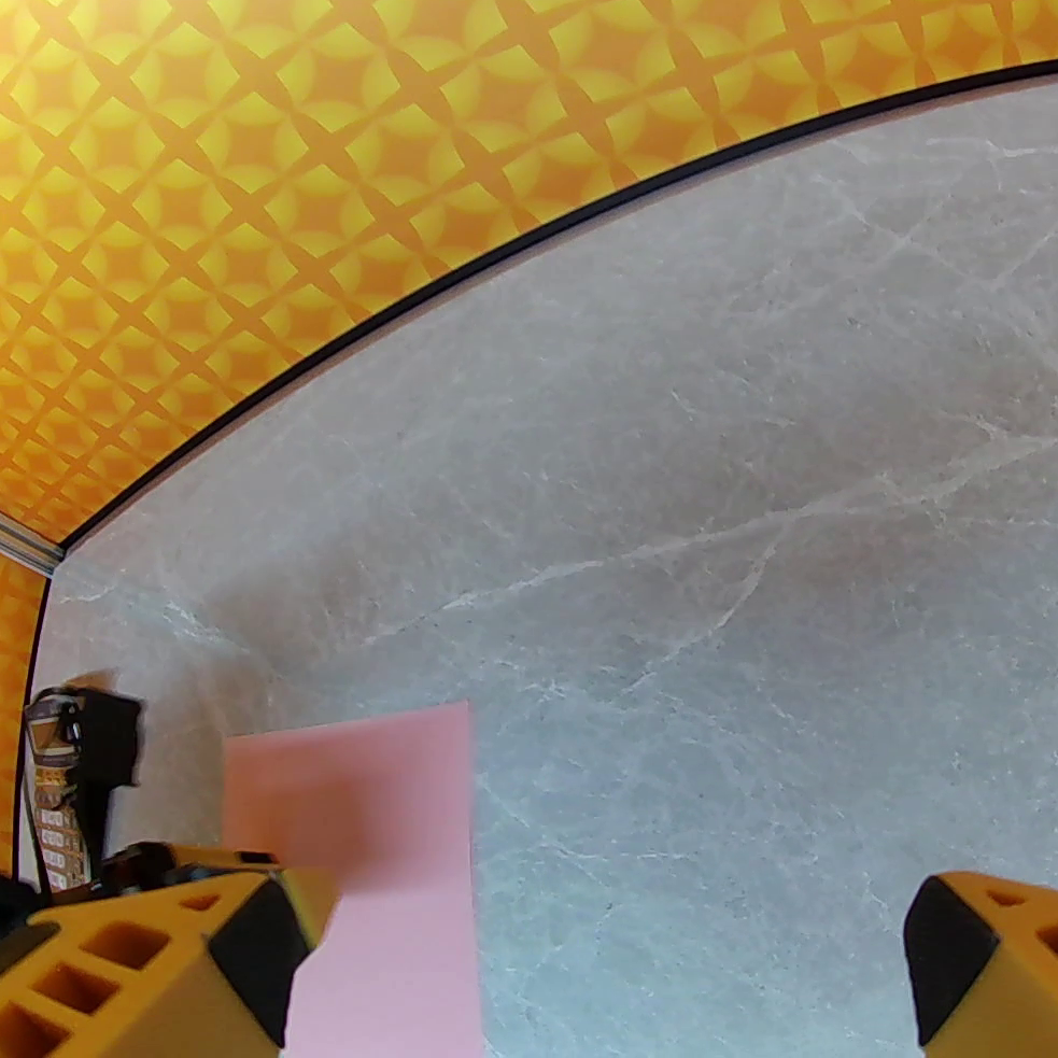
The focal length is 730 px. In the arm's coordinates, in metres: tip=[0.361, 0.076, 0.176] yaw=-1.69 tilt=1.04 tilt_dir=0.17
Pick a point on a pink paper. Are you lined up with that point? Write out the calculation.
Pink paper: pixel (364, 800)
Spot straight below the gripper: (805, 895)
Offset right in the picture ~ -0.212 m
Offset up in the picture ~ 0.049 m
Picture right, in the arm's axes = (cos(yaw), sin(yaw)) = (cos(-1.69), sin(-1.69)) = (-0.119, -0.993)
Picture up, in the arm's axes = (-sin(yaw), cos(yaw)) = (0.993, -0.119)
Move = offset right * picture right + offset up * picture up = -0.212 * (-0.119, -0.993) + 0.049 * (0.993, -0.119) = (0.074, 0.205) m
Target = tip + move = (0.361, 0.076) + (0.074, 0.205) = (0.435, 0.281) m
Distance to move = sqrt(0.074**2 + 0.205**2) = 0.218 m
Lined up (within 0.02 m)? 0.218 >= 0.02, so no
